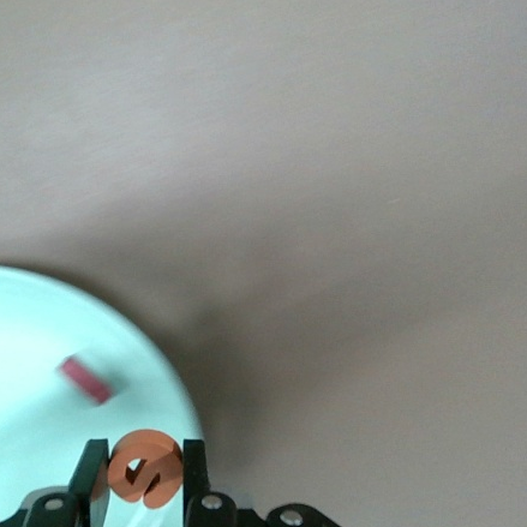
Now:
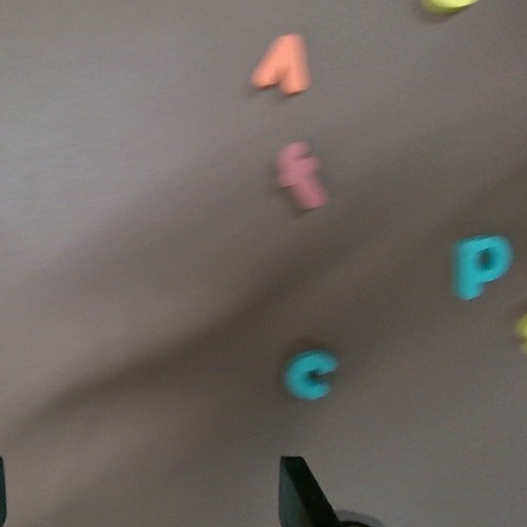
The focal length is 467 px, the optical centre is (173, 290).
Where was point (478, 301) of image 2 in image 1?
out of view
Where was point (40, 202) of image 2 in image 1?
[392, 143]
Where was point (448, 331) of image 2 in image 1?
out of view
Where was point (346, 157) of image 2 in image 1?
out of view
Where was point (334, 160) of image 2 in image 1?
out of view
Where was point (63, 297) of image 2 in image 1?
[389, 247]
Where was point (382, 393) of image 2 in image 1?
out of view
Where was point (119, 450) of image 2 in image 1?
[402, 417]
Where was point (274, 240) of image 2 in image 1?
out of view
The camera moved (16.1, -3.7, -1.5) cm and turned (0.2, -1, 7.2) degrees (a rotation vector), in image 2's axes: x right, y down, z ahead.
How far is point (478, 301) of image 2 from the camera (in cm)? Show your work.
Same point in image 1: out of view, so can't triangulate
Depth by eye: about 25.2 cm
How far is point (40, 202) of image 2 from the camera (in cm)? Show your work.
Same point in image 1: (392, 143)
Lens distortion: small
Without the rotation = (392, 143) rotated by (-0.2, 1, -7.2) degrees = (381, 117)
Parallax in x = 381 - 40 = 341 px
Pixels from centre = 381 - 173 = 208 px
Depth = (focal length * move right - pixels from centre * move ahead) / parallax = (467 * 16.1 - 208 * (-1.5)) / 341 = (7518.7 - (-312)) / 341 = 7830.7 / 341 = 23.0 cm
